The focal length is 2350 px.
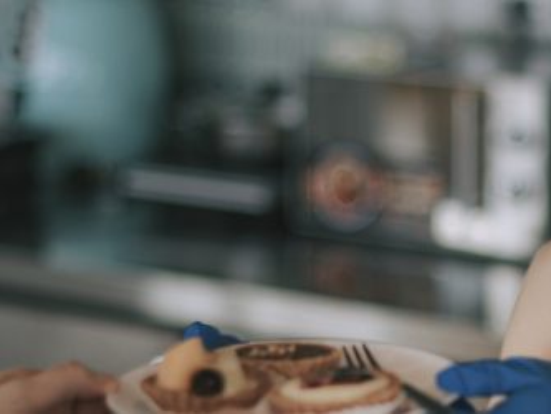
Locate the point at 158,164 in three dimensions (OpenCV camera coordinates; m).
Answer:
(-0.20, -0.07, 4.14)

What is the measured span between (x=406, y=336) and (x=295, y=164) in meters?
0.58

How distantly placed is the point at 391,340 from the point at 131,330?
49cm

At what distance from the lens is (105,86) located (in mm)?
4246

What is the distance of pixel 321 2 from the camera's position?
4.29m

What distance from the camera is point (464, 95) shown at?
142 inches

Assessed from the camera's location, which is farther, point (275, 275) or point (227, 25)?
point (227, 25)

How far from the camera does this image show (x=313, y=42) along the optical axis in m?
4.32

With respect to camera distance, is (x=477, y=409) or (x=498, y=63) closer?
(x=477, y=409)

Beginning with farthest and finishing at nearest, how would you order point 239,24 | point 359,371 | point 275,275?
1. point 239,24
2. point 275,275
3. point 359,371

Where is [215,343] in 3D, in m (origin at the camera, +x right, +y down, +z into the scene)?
(-0.05, 0.11, 1.83)

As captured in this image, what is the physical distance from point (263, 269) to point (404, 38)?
0.64 metres

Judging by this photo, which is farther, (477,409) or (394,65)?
(394,65)

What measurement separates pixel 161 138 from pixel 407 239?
0.73 meters

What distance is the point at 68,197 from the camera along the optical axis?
4.31 m

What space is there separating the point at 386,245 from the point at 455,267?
0.54 feet

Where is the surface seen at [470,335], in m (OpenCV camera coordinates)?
(0.27, 0.18, 3.31)

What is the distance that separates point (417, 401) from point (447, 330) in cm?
165

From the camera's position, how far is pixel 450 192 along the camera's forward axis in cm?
370

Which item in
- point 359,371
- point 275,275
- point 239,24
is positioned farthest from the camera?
point 239,24

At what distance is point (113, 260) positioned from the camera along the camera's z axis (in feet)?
12.5

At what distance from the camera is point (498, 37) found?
13.2 ft

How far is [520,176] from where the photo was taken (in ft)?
11.8
